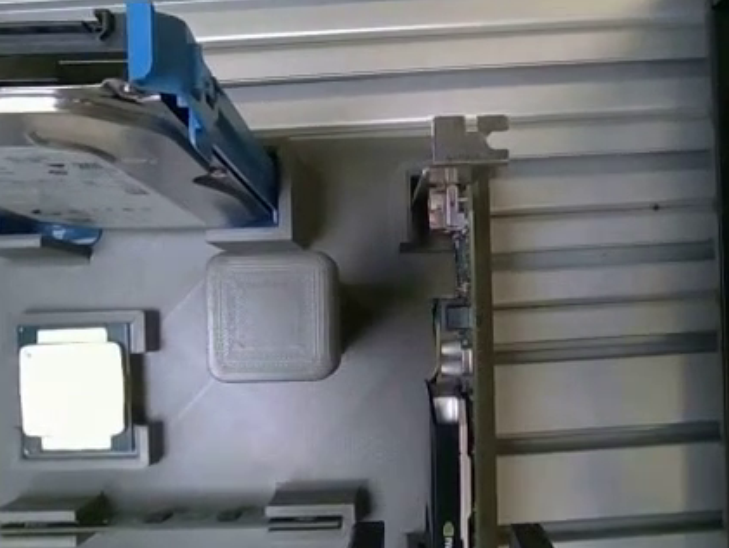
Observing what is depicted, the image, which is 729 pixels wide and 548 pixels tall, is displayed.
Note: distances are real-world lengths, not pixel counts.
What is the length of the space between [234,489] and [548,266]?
0.16 m

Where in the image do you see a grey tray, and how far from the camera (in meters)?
(350, 432), 0.285 meters

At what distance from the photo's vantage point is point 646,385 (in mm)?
285

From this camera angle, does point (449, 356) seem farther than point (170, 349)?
No

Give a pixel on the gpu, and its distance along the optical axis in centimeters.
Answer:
(452, 484), 21.0 centimeters

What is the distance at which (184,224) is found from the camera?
27.5cm

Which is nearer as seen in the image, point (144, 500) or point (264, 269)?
point (264, 269)

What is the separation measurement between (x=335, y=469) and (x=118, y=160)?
0.16m

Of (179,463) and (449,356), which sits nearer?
(449,356)

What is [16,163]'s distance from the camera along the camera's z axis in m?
0.19

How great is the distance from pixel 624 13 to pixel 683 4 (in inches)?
1.00

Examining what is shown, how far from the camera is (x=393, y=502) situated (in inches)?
11.11

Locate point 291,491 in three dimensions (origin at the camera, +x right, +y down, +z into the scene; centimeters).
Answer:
(-3.1, 9.2, 28.5)

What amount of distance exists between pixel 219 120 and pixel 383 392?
14.4cm

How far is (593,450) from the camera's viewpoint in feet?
0.94

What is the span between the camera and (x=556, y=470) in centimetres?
28.5

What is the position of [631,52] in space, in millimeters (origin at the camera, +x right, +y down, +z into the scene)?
(114, -94, 294)

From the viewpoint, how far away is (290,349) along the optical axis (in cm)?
15.1

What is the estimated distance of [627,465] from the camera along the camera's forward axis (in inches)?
11.17
